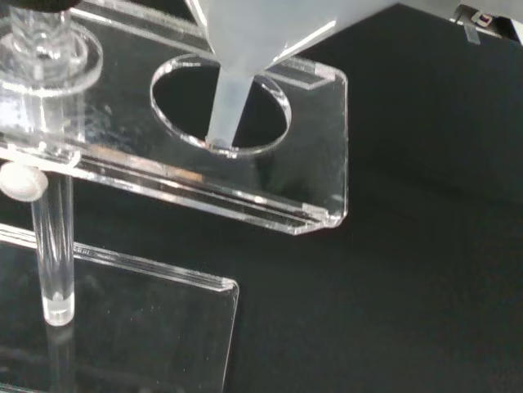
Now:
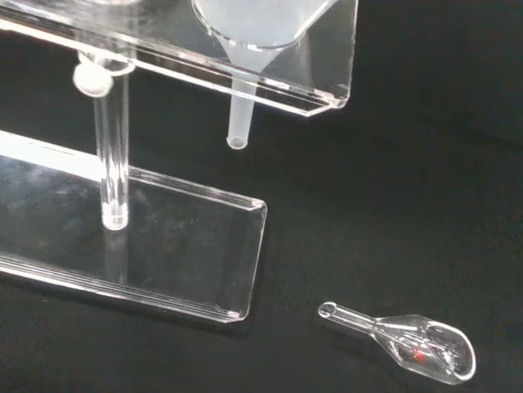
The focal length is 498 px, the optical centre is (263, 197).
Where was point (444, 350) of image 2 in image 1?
out of view
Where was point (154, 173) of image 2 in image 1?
[108, 251]
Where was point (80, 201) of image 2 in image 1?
[18, 289]
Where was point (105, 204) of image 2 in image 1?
[46, 298]
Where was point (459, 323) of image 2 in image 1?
out of view
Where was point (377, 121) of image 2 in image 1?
[353, 182]
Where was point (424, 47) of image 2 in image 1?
[397, 101]
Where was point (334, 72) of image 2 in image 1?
[326, 179]
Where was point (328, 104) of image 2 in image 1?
[319, 222]
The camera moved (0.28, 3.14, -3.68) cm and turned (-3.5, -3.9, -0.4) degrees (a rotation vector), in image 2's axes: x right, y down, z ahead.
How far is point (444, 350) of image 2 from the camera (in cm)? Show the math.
Same point in image 1: out of view, so can't triangulate
Depth: about 32.2 cm
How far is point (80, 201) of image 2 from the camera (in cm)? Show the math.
Same point in image 1: (18, 289)
Lens distortion: small
Without the rotation = (18, 289) rotated by (3.5, 3.9, 0.4) degrees = (60, 254)
Parallax in y = 254 - 201 = 53 px
Pixels from centre = 254 - 197 = 57 px
Depth = (focal length * move down - pixels from centre * move ahead) / parallax = (498 * 3.14 - 57 * (-3.68)) / 53 = (1563.72 - (-209.76)) / 53 = 1773.48 / 53 = 33.5 cm
